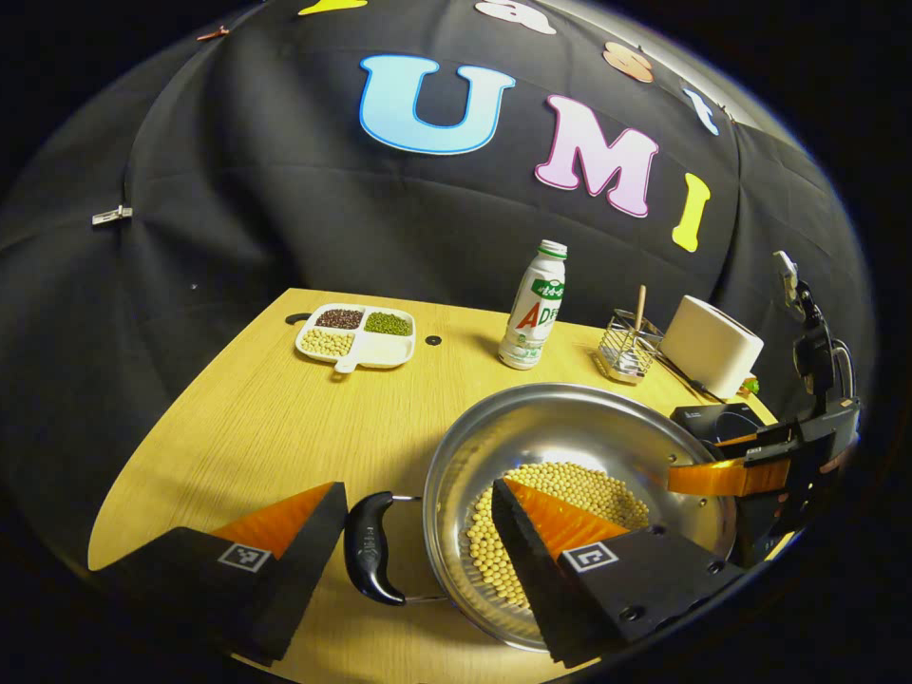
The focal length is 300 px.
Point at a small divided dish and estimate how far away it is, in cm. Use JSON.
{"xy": [384, 350], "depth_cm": 39.4}
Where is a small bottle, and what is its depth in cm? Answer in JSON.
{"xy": [540, 293], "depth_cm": 37.0}
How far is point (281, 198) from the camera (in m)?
0.487
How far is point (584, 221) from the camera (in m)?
0.604
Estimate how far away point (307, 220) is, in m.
0.527
